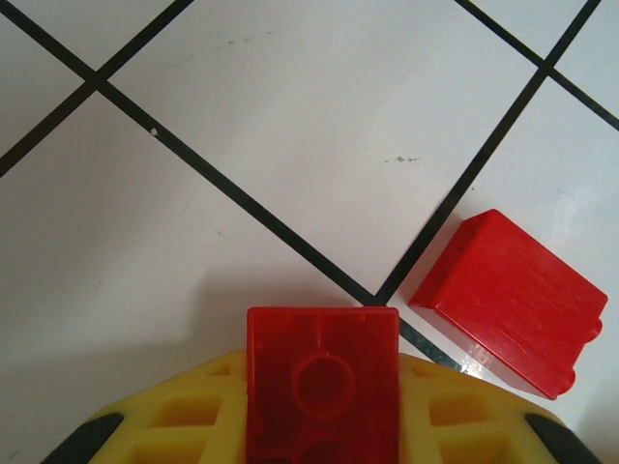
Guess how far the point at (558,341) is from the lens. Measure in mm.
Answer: 95 millimeters
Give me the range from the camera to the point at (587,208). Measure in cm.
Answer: 11.9 centimeters
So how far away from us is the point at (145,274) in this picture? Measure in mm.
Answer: 98 millimeters
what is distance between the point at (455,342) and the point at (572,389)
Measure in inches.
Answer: 1.5 inches
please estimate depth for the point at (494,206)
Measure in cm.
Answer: 11.5 centimeters
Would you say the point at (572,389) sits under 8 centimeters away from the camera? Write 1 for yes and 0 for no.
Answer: 0
